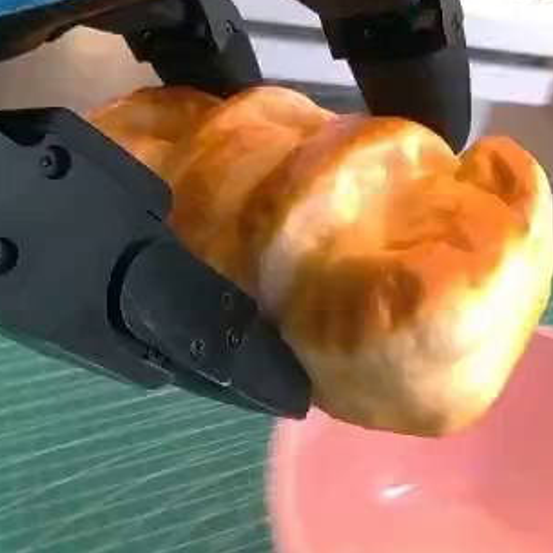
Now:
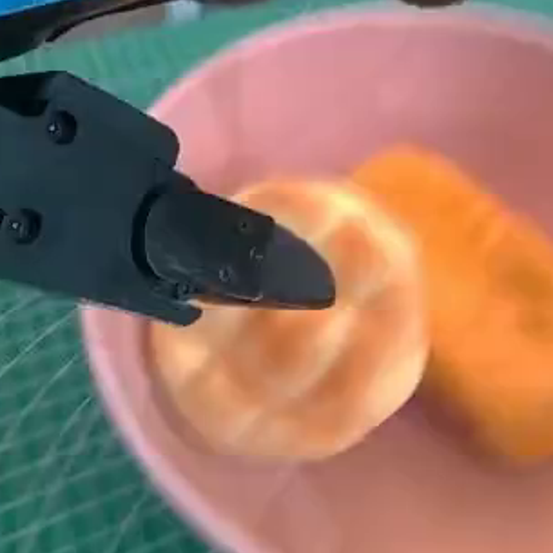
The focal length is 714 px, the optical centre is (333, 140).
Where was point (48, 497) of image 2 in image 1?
out of view
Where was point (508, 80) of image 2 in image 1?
[531, 380]
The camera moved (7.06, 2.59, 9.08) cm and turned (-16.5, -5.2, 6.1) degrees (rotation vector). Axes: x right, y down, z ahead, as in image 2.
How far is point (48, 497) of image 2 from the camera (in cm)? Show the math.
Same point in image 1: out of view, so can't triangulate
Depth by eye ≈ 22.3 cm
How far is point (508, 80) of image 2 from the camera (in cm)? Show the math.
Same point in image 1: (531, 380)
Lens distortion: small
Corrected for the turn = (531, 380) rotated by (16.5, 5.2, -6.1) degrees = (605, 145)
Disparity in x = 605 - 508 = 97 px
Pixels from centre = 605 - 333 = 272 px
Depth = (focal length × move right - pixels from centre × move ahead) / disparity = (714 × 7.06 - 272 × 9.08) / 97 = (5040.84 - 2469.76) / 97 = 2571.08 / 97 = 26.5 cm
